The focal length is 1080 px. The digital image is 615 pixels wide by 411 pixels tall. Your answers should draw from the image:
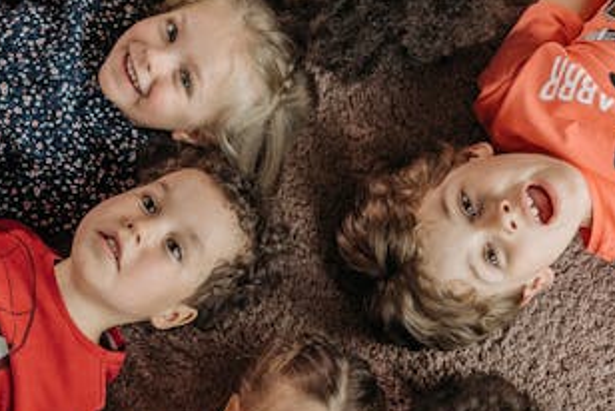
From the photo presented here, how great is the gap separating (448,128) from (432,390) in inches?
13.6

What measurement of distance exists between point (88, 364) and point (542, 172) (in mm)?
566

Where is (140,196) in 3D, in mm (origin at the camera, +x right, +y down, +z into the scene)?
(-186, -8, 1256)

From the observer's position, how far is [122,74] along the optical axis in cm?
130

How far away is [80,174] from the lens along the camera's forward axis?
1352 mm

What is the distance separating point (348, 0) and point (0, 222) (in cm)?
48

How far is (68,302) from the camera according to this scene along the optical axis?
1272 mm

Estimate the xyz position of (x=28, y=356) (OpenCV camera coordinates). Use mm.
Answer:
(-308, 170, 1233)

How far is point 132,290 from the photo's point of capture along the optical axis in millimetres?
1219

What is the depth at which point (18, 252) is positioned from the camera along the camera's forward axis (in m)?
1.27

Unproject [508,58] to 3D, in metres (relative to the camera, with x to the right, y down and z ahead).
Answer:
(0.24, -0.18, 1.30)

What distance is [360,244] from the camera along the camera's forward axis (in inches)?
50.5

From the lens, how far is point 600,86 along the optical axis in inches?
48.8

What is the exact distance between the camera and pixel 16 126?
52.5 inches

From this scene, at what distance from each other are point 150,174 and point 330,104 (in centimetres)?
27

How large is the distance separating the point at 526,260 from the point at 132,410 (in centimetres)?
55

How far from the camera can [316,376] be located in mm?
1227

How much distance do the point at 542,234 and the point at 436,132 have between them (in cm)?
28
